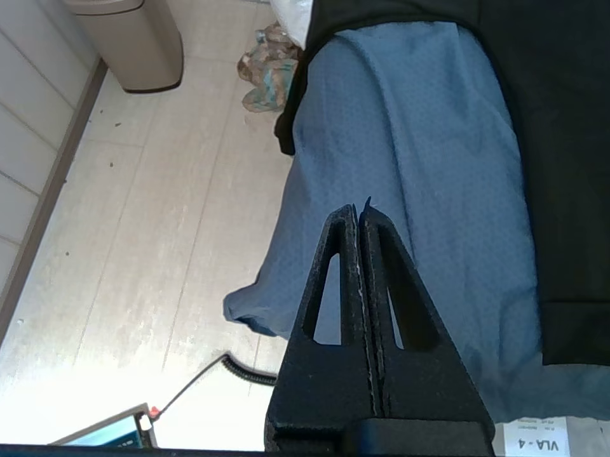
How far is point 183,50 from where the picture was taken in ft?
4.105

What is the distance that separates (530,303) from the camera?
392 mm

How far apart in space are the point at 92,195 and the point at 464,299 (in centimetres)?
102.4

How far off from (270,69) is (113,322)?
775 millimetres

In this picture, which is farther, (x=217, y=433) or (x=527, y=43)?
(x=217, y=433)

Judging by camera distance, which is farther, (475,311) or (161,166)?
(161,166)

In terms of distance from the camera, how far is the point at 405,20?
0.482 meters

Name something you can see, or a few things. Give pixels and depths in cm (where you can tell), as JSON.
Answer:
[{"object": "crumpled cloth", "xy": [266, 72], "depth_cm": 116.1}, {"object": "coiled cable", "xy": [244, 372]}]

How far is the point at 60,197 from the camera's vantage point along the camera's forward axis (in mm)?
1109

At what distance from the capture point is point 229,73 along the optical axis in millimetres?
1226

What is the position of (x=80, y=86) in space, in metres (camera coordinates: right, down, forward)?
(-0.610, -0.385, 1.146)

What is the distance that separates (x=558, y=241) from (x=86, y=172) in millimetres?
1125

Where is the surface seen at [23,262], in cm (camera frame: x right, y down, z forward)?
(-69.4, 8.5, 103.7)

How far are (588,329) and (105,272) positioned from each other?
1.015 m

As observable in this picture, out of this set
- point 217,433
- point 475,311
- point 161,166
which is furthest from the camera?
point 161,166

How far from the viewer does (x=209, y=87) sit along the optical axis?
1211 millimetres

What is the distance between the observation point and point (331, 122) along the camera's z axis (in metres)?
0.465

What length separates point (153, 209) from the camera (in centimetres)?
109.1
